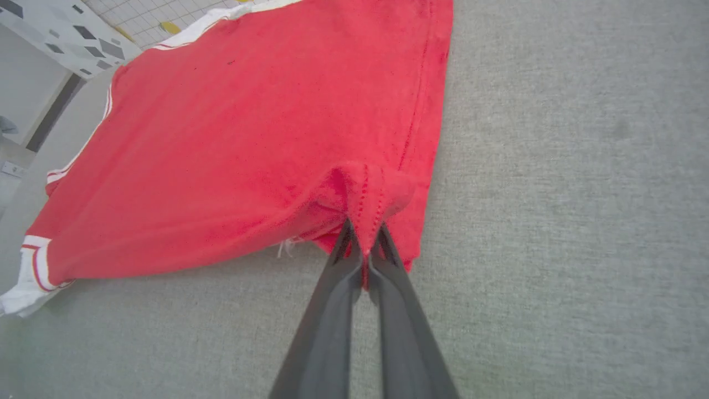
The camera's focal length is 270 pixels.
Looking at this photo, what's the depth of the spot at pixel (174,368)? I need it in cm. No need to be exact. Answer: 18 cm
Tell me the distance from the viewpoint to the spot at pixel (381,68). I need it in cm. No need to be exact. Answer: 19 cm
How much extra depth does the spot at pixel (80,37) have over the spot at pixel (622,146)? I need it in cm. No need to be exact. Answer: 92 cm
